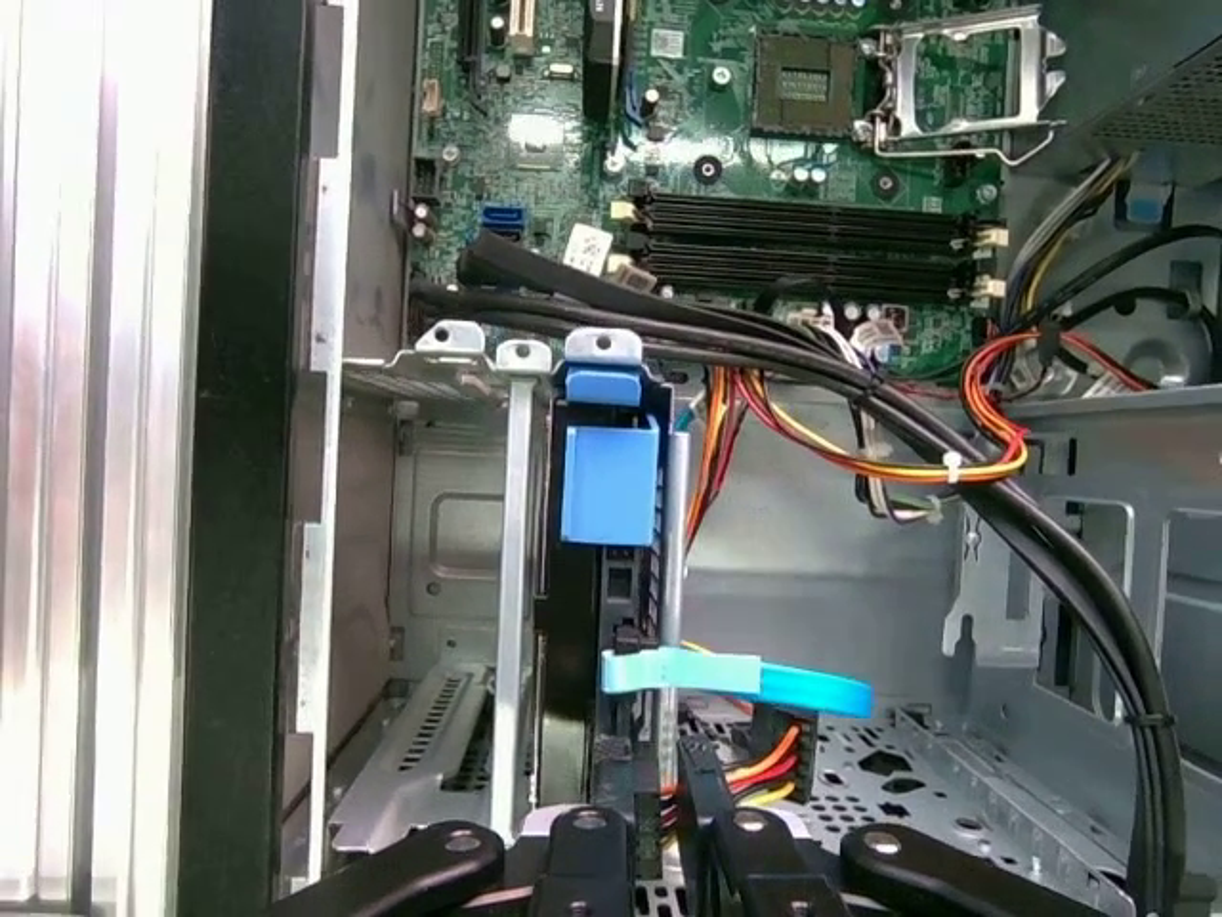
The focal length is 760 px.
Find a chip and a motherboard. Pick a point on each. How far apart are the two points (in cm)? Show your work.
Chip: at (804, 75), depth ≈ 31.2 cm
Motherboard: at (669, 148), depth ≈ 31.1 cm
Difference across the image ≈ 6.5 cm
Depth difference = 31.2 − 31.1 = 0.1 cm
Distance = √(difference across the image² + depth difference²) = √(6.5² + 0.1²) = 6.5 cm
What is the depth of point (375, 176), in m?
0.256
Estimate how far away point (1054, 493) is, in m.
0.278
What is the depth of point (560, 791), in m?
0.176
